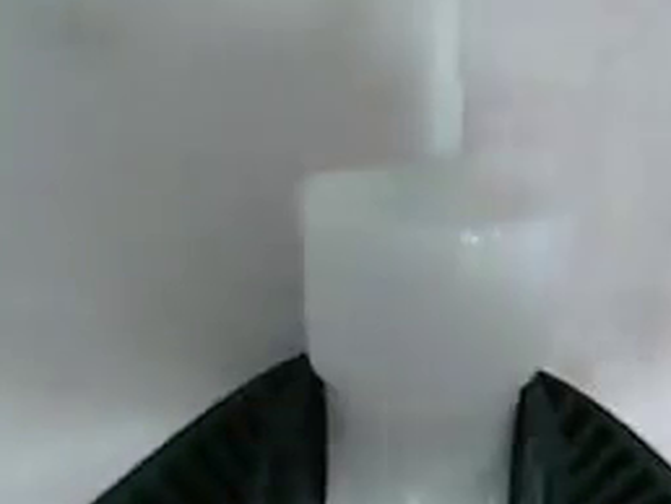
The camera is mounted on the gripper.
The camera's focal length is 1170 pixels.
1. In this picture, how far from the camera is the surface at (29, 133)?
About 14.0 cm from the camera.
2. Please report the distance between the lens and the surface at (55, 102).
Looks like 13.9 cm.
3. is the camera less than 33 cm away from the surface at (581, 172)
Yes.
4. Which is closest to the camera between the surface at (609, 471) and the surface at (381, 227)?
Closer: the surface at (609, 471)
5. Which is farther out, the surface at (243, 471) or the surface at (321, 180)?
the surface at (321, 180)
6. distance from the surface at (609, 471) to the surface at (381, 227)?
About 4.0 cm, straight-line.
